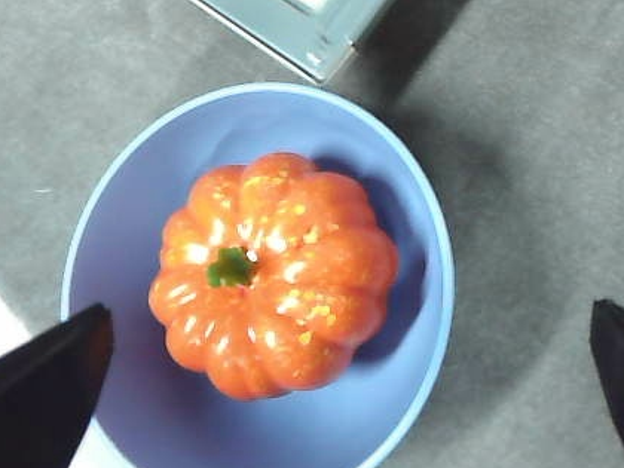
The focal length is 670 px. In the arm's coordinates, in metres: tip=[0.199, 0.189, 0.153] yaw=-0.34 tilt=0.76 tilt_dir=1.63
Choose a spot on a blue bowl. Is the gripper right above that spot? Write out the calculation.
Blue bowl: pixel (228, 458)
Going straight down, the gripper lands at: (443, 345)
Offset right in the image ≈ -0.078 m
Offset up in the image ≈ -0.034 m
Image right, in the arm's axes = (cos(yaw), sin(yaw)) = (cos(-0.34), sin(-0.34)) = (0.943, -0.333)
Image up, in the arm's axes = (-sin(yaw), cos(yaw)) = (0.333, 0.943)
Move = offset right × image right + offset up × image up = -0.078 × (0.943, -0.333) + (-0.034) × (0.333, 0.943) = (-0.085, -0.006) m
Goal = tip + move = (0.199, 0.189) + (-0.085, -0.006) = (0.114, 0.183) m
Distance to move = √((-0.085)² + (-0.006)²) = 0.085 m
Lined up (within 0.02 m)? 0.085 ≥ 0.02, so no
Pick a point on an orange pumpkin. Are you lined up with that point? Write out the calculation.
Orange pumpkin: pixel (274, 280)
Going straight down, the gripper lands at: (443, 345)
Offset right in the image ≈ -0.050 m
Offset up in the image ≈ 0.019 m
Image right, in the arm's axes = (cos(yaw), sin(yaw)) = (cos(-0.34), sin(-0.34)) = (0.943, -0.333)
Image up, in the arm's axes = (-sin(yaw), cos(yaw)) = (0.333, 0.943)
Move = offset right × image right + offset up × image up = -0.050 × (0.943, -0.333) + 0.019 × (0.333, 0.943) = (-0.041, 0.035) m
Goal = tip + move = (0.199, 0.189) + (-0.041, 0.035) = (0.158, 0.224) m
Distance to move = √((-0.041)² + 0.035²) = 0.054 m
Lined up (within 0.02 m)? 0.054 ≥ 0.02, so no
